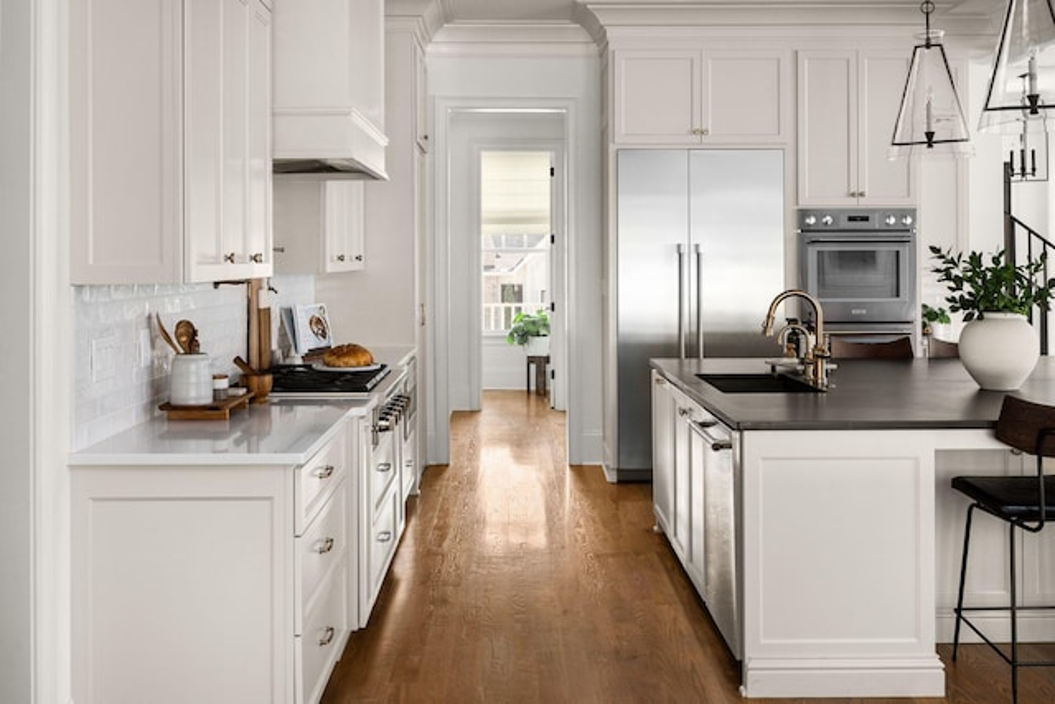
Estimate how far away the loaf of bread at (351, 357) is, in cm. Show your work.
Edge pixels: (322, 356), (373, 356)
Actual span ≈ 21.9 cm
Span in the image = 373 - 322 = 51 px
Focal length ≈ 1020 px
Distance = focal length × actual span / span in the image = 1020 × 21.9 / 51 = 438.0 cm
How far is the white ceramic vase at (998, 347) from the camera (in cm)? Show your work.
Edge pixels: (958, 352), (1039, 352)
Actual span ≈ 27.7 cm
Span in the image = 1039 - 958 = 81 px
Distance = focal length × actual span / span in the image = 1020 × 27.7 / 81 = 348.8 cm
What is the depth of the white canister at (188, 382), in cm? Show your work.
Edge pixels: (190, 354), (190, 406)
Actual span ≈ 15.7 cm
Span in the image = 406 - 354 = 52 px
Distance = focal length × actual span / span in the image = 1020 × 15.7 / 52 = 308.0 cm
